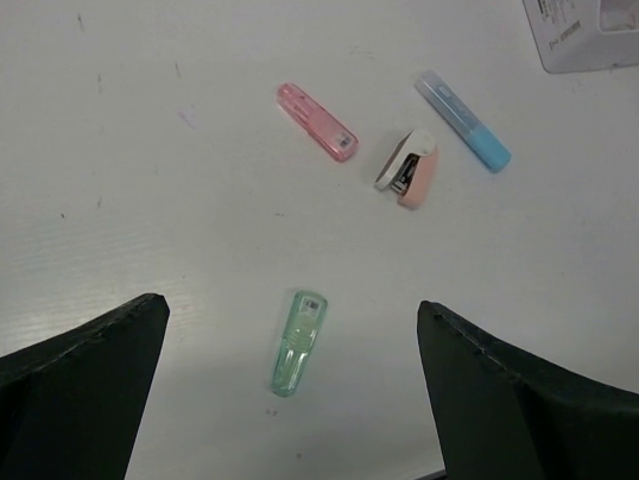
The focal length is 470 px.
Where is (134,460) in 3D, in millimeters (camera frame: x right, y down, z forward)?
(-134, 159, 326)

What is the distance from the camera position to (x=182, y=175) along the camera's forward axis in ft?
1.247

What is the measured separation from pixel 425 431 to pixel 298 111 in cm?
29.6

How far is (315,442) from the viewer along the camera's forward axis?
0.363 metres

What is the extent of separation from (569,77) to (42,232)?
53.9 cm

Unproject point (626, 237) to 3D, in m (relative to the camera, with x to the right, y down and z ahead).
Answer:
(0.321, -0.003, 0.491)

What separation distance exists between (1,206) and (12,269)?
1.91 inches

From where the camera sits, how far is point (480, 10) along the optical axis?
504 mm

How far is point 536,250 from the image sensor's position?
1.500 ft

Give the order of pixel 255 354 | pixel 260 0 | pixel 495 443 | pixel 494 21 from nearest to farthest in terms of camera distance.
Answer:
1. pixel 495 443
2. pixel 255 354
3. pixel 260 0
4. pixel 494 21

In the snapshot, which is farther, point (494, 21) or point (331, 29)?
point (494, 21)

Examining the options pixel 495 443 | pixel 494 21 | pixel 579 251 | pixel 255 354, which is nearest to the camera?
pixel 495 443

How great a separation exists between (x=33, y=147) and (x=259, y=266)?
0.646ft

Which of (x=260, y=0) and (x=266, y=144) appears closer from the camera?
(x=266, y=144)

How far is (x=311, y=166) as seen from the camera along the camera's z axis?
1.354 feet

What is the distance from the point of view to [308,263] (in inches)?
15.46

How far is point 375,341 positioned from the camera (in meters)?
0.394

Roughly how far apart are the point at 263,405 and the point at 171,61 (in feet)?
0.974

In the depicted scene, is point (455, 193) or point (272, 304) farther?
point (455, 193)

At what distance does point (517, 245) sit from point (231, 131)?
288 millimetres

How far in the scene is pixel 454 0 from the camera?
49.7cm

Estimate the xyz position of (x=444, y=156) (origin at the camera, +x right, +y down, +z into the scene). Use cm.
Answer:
(12.0, -8.0, 45.2)

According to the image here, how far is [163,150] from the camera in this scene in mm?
381
